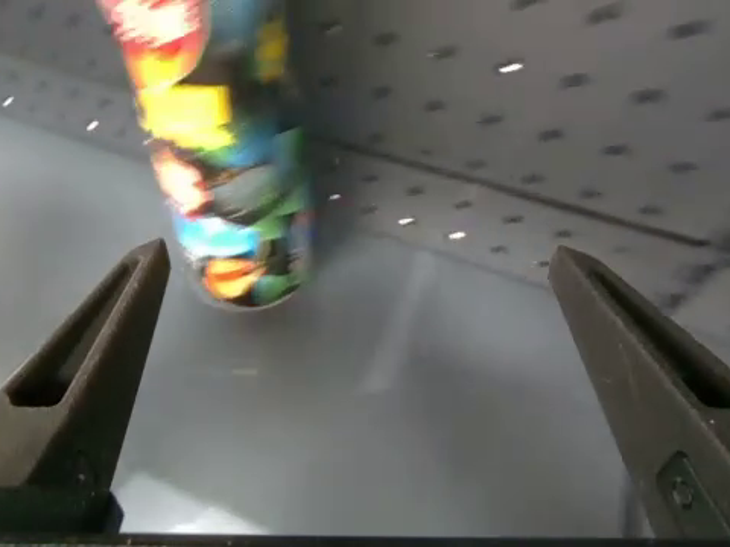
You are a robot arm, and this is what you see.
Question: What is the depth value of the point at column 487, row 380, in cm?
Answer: 25.4 centimetres

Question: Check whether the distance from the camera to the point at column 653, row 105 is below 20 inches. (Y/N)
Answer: Y

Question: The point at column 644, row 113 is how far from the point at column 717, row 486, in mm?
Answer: 178 millimetres

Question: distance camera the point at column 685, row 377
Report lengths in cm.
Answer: 8.9 centimetres

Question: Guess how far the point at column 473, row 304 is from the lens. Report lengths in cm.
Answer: 28.0 centimetres

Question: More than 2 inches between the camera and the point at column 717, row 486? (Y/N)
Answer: Y

